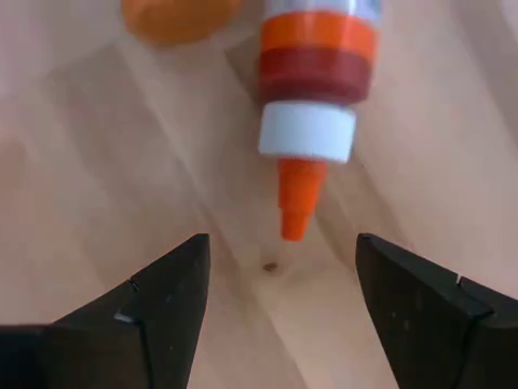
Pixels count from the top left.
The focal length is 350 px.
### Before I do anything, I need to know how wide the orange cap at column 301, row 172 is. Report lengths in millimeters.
The orange cap at column 301, row 172: about 12 millimeters.

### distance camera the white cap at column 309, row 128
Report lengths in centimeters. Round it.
Looks like 10 centimeters.

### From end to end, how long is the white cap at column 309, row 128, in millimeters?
28 millimeters or so.

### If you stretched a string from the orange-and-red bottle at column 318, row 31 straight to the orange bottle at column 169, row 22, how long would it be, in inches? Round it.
It comes to 2 inches.

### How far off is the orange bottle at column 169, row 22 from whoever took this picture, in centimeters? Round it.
It's 10 centimeters away.

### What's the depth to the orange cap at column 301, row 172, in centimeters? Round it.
Its depth is about 11 centimeters.

